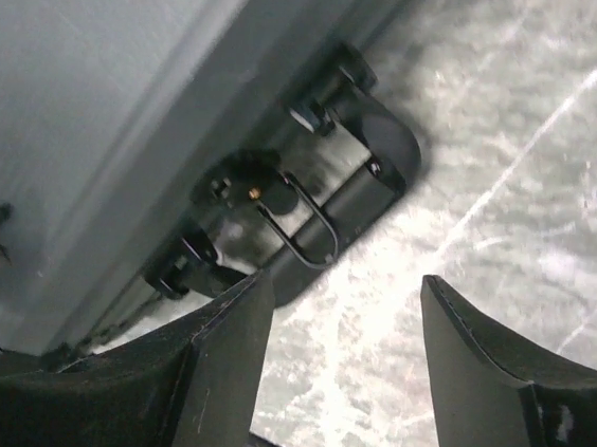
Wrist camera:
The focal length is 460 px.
camera-to-spot at (100, 84) distance:
16.4 cm
farthest of the spot at (325, 129) and the spot at (476, 438):
the spot at (325, 129)
nearer of the spot at (502, 333) and the spot at (397, 172):
the spot at (502, 333)
lens-to-spot at (402, 74) distance:
21.6 cm
the spot at (100, 84) distance from the spot at (471, 192):
16.1 cm
